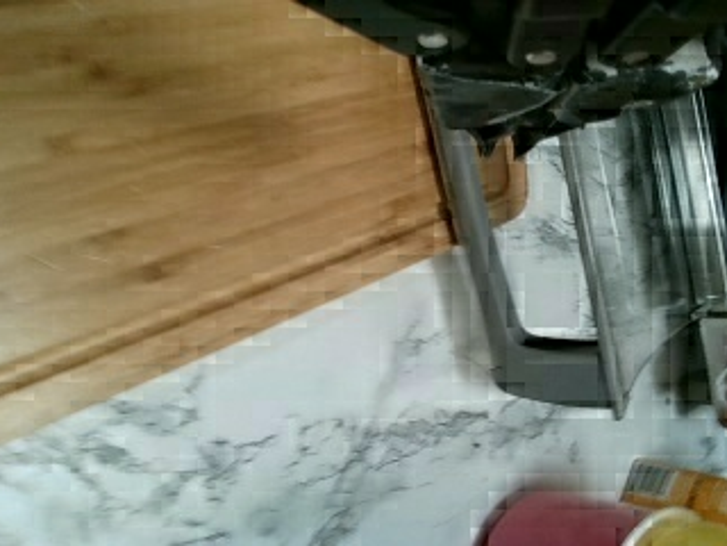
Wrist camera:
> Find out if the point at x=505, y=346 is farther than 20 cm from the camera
yes
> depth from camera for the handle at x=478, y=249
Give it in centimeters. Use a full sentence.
The camera sees the handle at x=478, y=249 at a depth of 33.0 cm.
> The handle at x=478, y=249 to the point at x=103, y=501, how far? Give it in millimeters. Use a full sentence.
The vector from the handle at x=478, y=249 to the point at x=103, y=501 has a length of 190 mm.
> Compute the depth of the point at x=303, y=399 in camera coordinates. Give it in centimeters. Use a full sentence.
The distance from the camera to the point at x=303, y=399 is 31.2 cm.
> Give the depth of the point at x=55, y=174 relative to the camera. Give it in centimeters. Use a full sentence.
The point at x=55, y=174 is at a depth of 23.9 cm.
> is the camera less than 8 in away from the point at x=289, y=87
no
